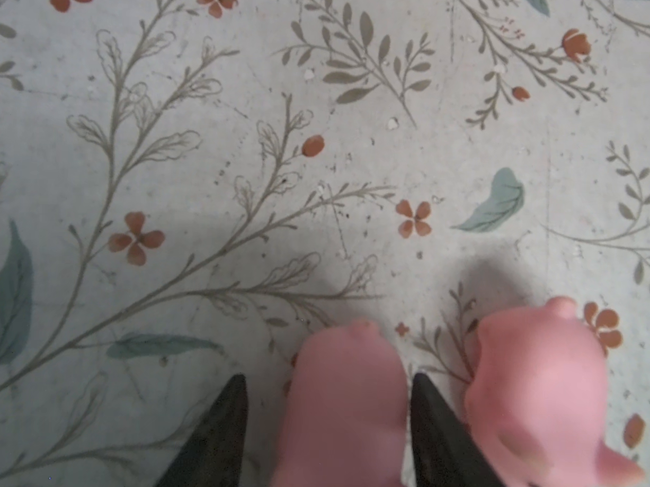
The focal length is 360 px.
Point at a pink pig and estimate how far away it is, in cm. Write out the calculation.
Pixel: (346, 408)
Edge pixels: (285, 414), (407, 414)
Size in pixels = 407 - 285 = 122 px
Physical size ≈ 2.8 cm
Depth = focal length × physical size / size in pixels = 360 × 2.8 / 122 = 8.3 cm
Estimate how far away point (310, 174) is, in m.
0.112
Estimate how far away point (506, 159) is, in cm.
12.1
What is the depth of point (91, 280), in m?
0.100
